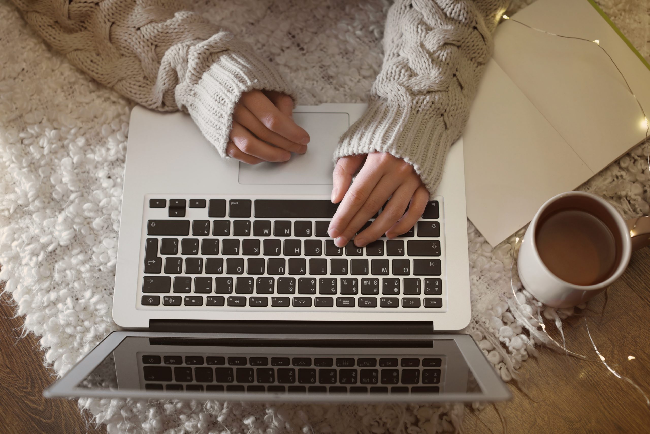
Do you know how wide the laptop located at x=277, y=283 is? 0.324 meters
Please, the length of the shift key located at x=168, y=227? 0.039 meters
Looking at this picture, how long is the laptop hinge located at x=293, y=327? 0.254 meters
